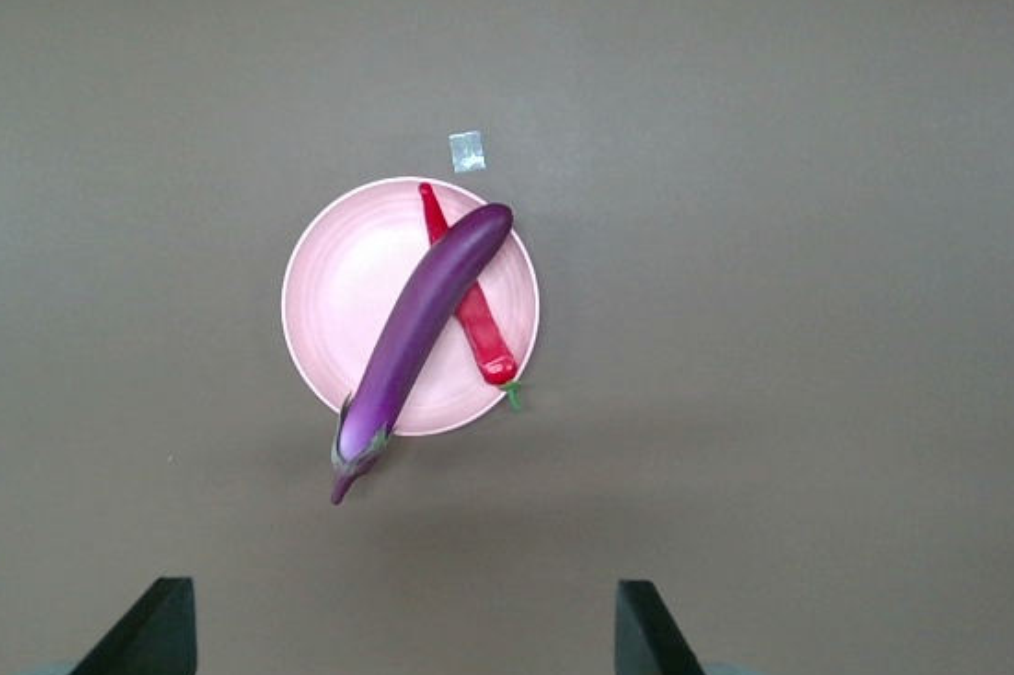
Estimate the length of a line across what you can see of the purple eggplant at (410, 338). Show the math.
Physical size ≈ 22.2 cm
Edges: (335, 467), (488, 205)
Size in the image = √((488 − 335)² + (467 − 205)²) = 303 px
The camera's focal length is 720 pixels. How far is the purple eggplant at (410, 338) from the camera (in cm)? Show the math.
Distance = focal length × physical size / size in the image = 720 × 22.2 / 303 = 52.8 cm
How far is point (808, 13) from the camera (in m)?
0.54
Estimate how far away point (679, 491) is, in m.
0.56
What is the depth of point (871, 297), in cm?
54.7
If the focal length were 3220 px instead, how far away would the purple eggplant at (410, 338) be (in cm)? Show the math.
Distance = focal length × physical size / size in the image = 3220 × 22.2 / 303 = 235.9 cm
